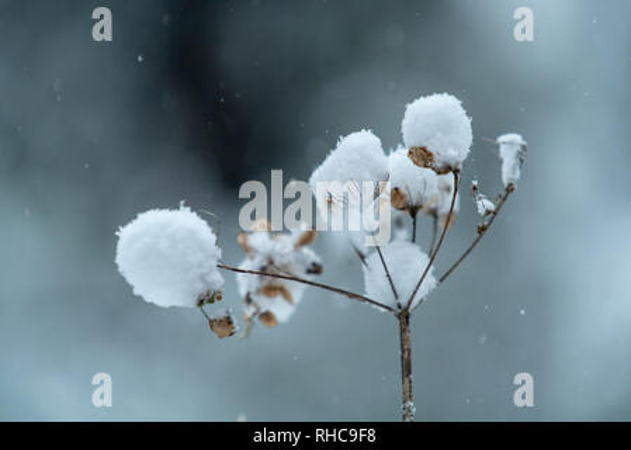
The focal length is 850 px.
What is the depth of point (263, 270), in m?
0.179
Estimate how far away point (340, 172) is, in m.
0.162
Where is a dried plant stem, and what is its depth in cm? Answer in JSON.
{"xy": [309, 283], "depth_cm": 15.3}
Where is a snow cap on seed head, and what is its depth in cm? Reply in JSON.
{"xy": [170, 258], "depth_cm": 14.9}
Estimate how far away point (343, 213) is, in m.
0.168
